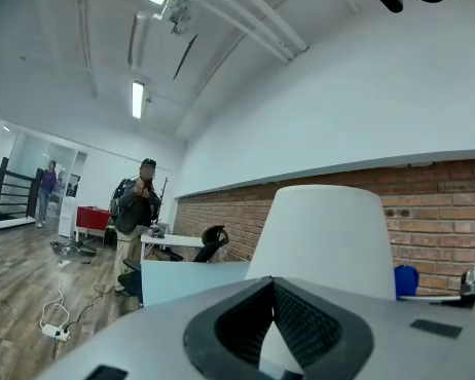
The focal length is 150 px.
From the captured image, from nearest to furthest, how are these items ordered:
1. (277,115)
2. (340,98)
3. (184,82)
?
(340,98), (277,115), (184,82)

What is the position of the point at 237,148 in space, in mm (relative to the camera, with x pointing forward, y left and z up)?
(1702, 13, 457)

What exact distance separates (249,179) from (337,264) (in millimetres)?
1242

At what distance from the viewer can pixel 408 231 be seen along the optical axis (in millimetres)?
410

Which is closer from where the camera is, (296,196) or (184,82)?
(296,196)

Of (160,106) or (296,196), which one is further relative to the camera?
(160,106)

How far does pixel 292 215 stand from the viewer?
5.87 inches

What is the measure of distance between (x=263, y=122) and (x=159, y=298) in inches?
58.26

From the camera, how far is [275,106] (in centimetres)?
131.3

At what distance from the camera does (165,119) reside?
374.8 centimetres

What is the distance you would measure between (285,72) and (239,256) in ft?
6.232

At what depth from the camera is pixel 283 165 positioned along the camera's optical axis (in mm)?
1015

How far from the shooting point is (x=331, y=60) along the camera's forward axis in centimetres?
87.3

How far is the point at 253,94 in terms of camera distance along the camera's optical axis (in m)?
1.796

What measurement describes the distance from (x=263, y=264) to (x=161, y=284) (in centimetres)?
67.9

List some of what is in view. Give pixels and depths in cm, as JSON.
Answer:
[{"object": "person", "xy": [139, 205], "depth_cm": 166.3}]

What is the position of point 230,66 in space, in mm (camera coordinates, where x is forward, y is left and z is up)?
(1976, 185, 1790)

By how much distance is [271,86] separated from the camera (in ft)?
4.846
